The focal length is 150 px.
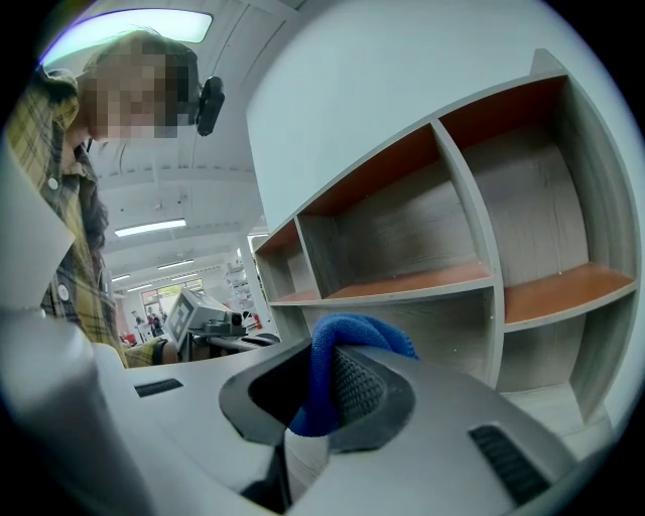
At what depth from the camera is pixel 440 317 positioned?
0.268 m

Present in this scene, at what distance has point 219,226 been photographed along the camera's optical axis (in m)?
3.223

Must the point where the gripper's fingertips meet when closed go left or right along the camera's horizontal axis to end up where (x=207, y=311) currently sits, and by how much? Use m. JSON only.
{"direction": "left", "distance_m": 0.138}

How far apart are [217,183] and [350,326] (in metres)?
2.754

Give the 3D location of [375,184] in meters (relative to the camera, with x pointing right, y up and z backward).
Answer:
(0.112, 0.158, -0.290)

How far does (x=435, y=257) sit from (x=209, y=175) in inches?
99.59

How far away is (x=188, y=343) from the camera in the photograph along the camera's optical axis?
0.128m

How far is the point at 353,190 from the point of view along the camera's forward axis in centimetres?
29.7

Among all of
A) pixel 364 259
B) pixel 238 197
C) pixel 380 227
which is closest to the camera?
pixel 380 227

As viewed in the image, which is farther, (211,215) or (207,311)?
(211,215)

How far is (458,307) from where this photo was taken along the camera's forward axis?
0.240 meters

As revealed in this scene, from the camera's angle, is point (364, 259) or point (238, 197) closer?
point (364, 259)

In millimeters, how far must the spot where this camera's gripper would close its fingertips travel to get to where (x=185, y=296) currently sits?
181

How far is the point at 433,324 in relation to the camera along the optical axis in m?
0.281

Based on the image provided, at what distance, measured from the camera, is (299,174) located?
499mm

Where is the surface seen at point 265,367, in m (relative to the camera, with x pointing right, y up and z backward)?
(-0.028, -0.053, -0.064)

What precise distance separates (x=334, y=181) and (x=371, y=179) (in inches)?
3.01

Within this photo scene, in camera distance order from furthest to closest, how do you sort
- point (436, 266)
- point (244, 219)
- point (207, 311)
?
1. point (244, 219)
2. point (436, 266)
3. point (207, 311)

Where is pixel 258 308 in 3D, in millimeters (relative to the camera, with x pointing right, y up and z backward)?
(-1620, -1239, -3625)

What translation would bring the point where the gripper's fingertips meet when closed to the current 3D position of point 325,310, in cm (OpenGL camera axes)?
(1.8, -13.1, -43.1)

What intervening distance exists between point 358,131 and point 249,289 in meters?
4.218

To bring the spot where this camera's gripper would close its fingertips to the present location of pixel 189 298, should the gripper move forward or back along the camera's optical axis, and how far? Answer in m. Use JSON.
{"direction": "forward", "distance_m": 0.049}

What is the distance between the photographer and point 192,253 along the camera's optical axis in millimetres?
3518

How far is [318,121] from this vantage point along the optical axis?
1.285 feet

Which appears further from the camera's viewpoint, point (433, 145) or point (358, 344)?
point (433, 145)

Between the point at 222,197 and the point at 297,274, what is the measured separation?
2.644 meters

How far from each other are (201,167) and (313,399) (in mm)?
2579
